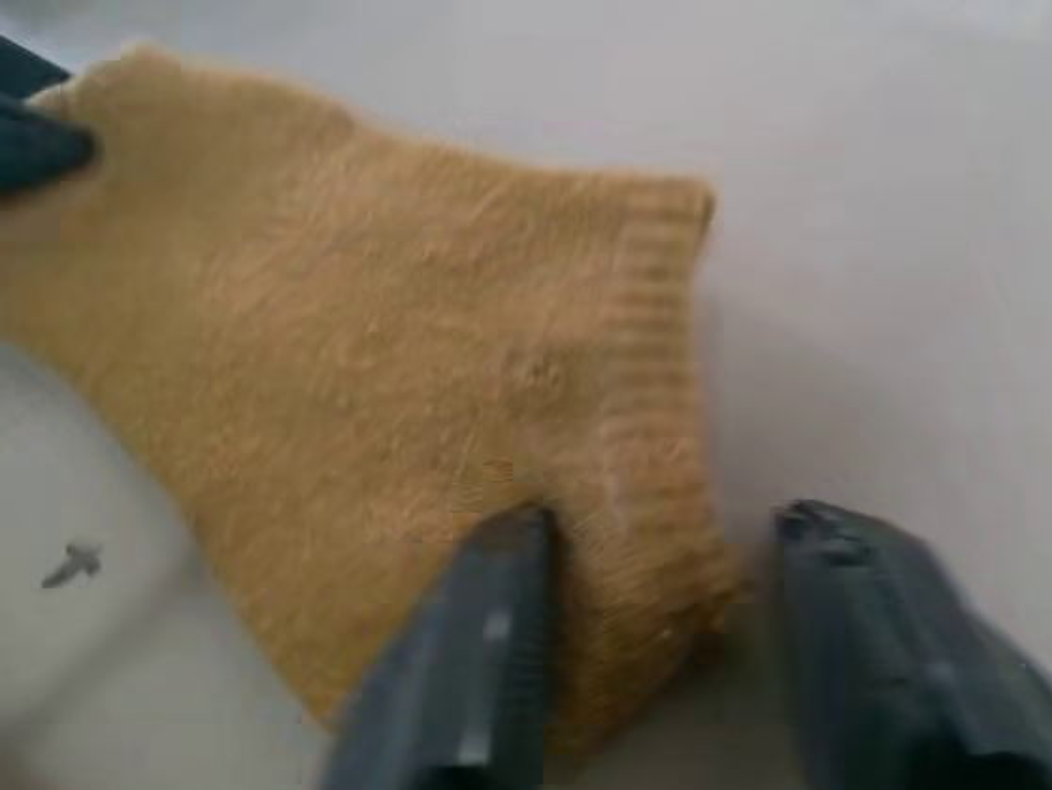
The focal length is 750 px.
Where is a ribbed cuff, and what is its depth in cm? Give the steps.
Position in the image: (670, 378)
Endpoints: (637, 713), (707, 187)
Span in pixels = sqrt((707 - 637)^2 + (713 - 187)^2) = 531 px
Actual span: about 7.2 cm
Distance from the camera = focal length * actual span / span in pixels = 750 * 7.2 / 531 = 10.2 cm
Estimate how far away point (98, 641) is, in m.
0.11
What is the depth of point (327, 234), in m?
0.12
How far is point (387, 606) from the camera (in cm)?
9.4
